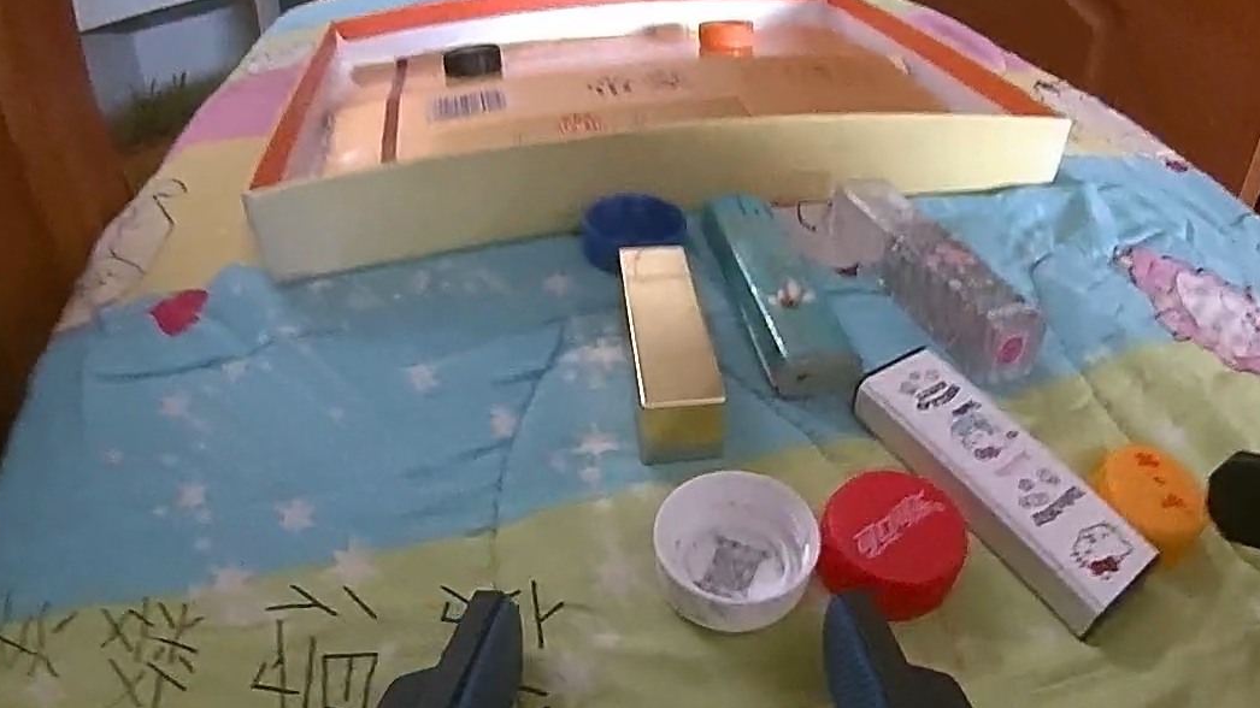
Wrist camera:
If the red cap seen at (894, 532) swapped spots with whatever lies at the centre of the frame, would the centre item head right or left? Answer: right
In photo terms, if a rope tied to the red cap seen at (894, 532) is pulled leftwards, does the red cap seen at (894, 532) move away from the centre or toward the centre? Answer: toward the centre
